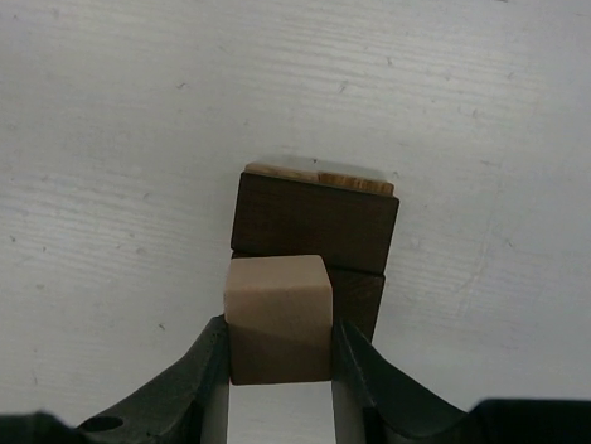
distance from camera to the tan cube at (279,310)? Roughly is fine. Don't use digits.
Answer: One hundred forty-five millimetres
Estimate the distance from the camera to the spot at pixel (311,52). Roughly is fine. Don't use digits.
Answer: Two hundred one millimetres
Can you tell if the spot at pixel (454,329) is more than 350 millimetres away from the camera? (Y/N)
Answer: N
